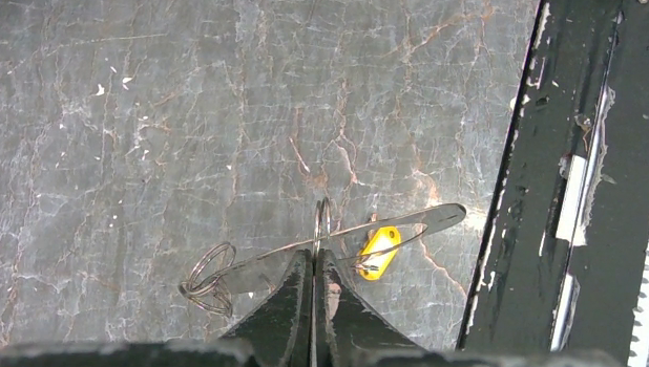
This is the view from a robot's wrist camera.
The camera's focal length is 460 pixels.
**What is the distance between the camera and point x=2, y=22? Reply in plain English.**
The distance between the lens and point x=2, y=22 is 16.9 inches.

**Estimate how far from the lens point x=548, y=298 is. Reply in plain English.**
The estimated depth of point x=548, y=298 from the camera is 13.2 inches.

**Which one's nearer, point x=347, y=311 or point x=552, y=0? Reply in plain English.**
Measured from the camera, the closer of point x=347, y=311 and point x=552, y=0 is point x=347, y=311.

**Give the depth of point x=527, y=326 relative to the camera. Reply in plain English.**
The photo places point x=527, y=326 at a depth of 13.0 inches.

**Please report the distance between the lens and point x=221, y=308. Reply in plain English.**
Relative to the camera, point x=221, y=308 sits at a depth of 13.7 inches.

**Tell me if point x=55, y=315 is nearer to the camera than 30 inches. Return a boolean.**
true

